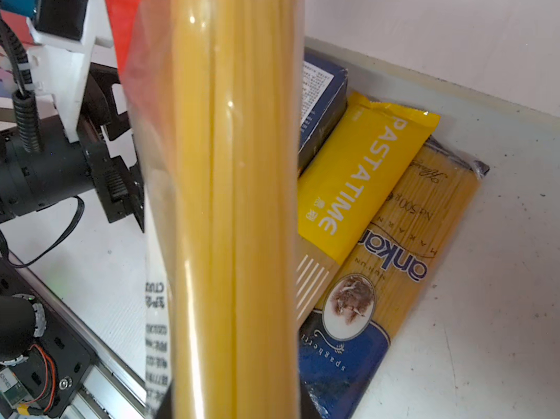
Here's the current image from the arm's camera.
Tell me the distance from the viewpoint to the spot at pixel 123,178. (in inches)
Around 9.3 inches
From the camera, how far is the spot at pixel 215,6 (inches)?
Around 2.3 inches
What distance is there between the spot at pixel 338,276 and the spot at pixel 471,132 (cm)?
Around 19.7 centimeters
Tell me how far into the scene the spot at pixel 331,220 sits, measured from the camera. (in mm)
Around 339 millimeters
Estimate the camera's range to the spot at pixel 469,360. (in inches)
Around 13.0 inches
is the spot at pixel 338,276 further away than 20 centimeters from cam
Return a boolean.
True
